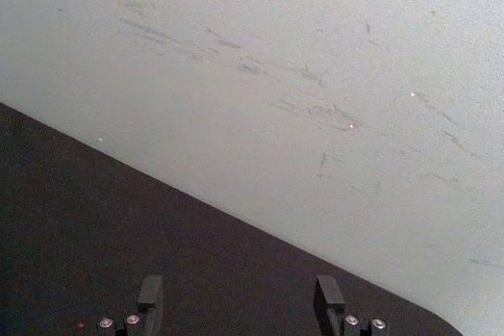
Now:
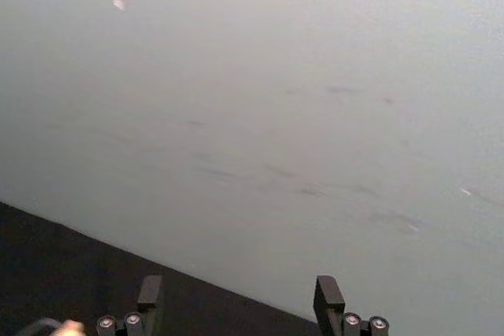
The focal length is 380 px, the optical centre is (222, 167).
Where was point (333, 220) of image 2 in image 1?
[269, 107]
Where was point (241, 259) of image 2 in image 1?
[158, 138]
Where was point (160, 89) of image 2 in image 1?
out of view
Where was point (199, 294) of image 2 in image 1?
[103, 169]
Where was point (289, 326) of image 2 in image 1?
[199, 215]
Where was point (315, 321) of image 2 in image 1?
[225, 214]
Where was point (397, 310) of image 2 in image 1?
[312, 211]
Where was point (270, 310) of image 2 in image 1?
[181, 197]
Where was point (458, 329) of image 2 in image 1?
[364, 235]
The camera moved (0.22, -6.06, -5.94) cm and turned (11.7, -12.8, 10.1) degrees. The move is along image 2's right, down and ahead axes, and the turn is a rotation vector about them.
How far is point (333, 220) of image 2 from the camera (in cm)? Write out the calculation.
Same point in image 1: (269, 107)
Lens distortion: small
Corrected for the turn = (269, 107) rotated by (-11.7, 12.8, -10.1) degrees = (353, 169)
Parallax in y = 169 - 220 = -51 px
Pixels from centre = 169 - 167 = 2 px
Depth = (focal length * move down - pixels from centre * move ahead) / parallax = (380 * (-6.06) - 2 * (-5.94)) / (-51) = (-2302.8 - (-11.88)) / (-51) = -2290.92 / (-51) = 44.9 cm
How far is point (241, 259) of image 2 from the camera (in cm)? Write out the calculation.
Same point in image 1: (158, 138)
Lens distortion: small
Corrected for the turn = (158, 138) rotated by (-11.7, 12.8, -10.1) degrees = (246, 220)
Parallax in y = 220 - 259 = -39 px
Pixels from centre = 220 - 167 = 53 px
Depth = (focal length * move down - pixels from centre * move ahead) / parallax = (380 * (-6.06) - 53 * (-5.94)) / (-39) = (-2302.8 - (-314.82)) / (-39) = -1987.98 / (-39) = 51.0 cm
